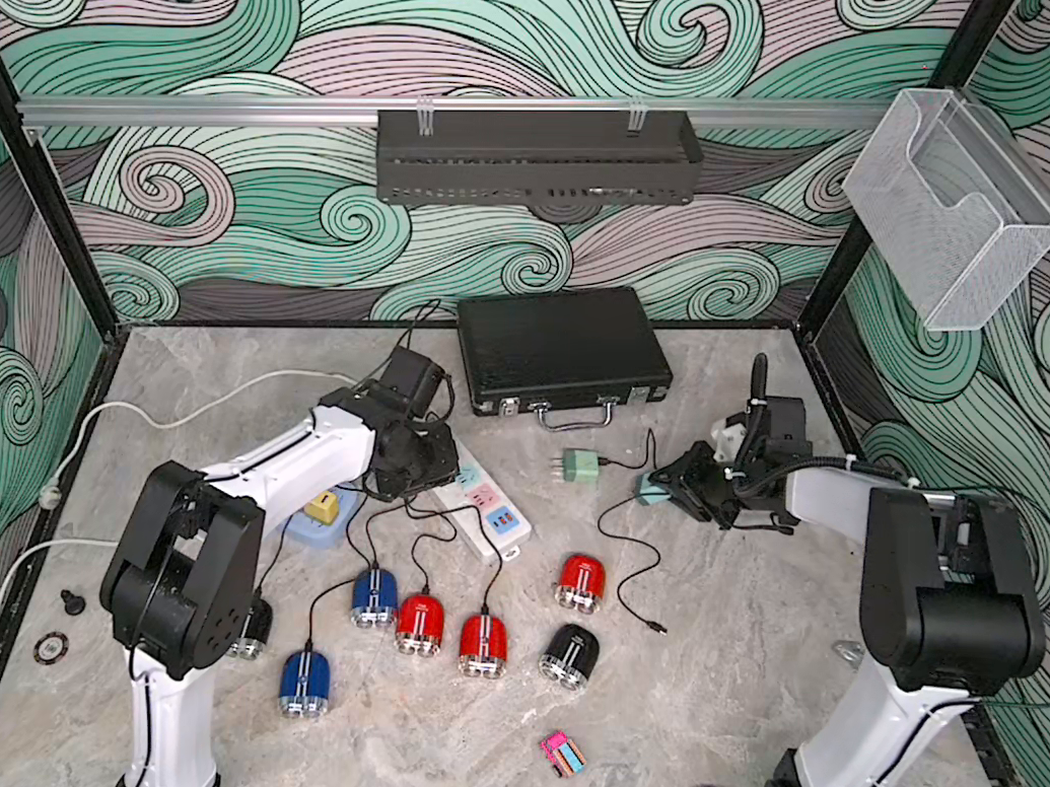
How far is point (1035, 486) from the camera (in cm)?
82.8
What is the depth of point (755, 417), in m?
0.837
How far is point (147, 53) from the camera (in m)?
0.941
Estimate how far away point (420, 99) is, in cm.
96.3
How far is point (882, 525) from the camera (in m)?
0.531
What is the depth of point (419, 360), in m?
0.777
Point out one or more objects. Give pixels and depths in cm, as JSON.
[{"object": "green charger adapter", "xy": [574, 464], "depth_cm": 103.1}, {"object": "black shaver", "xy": [572, 653], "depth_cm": 85.3}, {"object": "black briefcase", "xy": [565, 377], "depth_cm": 107.1}, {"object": "white power cord", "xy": [48, 496], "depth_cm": 105.1}, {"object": "blue shaver front", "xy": [303, 678], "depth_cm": 83.3}, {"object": "pink striped small box", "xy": [561, 753], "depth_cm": 78.5}]
